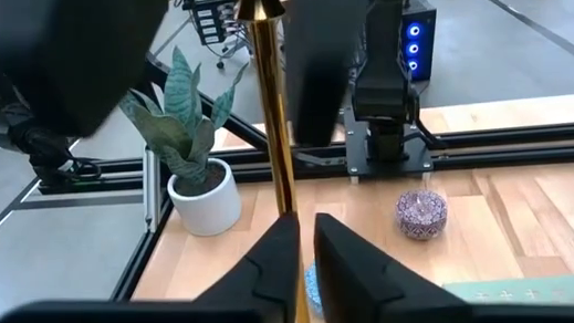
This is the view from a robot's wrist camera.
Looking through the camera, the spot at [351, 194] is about 0.55 m away.
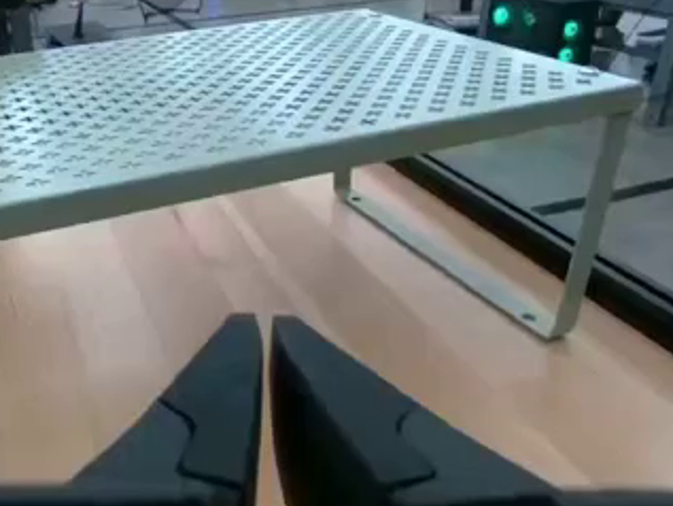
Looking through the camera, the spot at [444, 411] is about 0.34 m away.
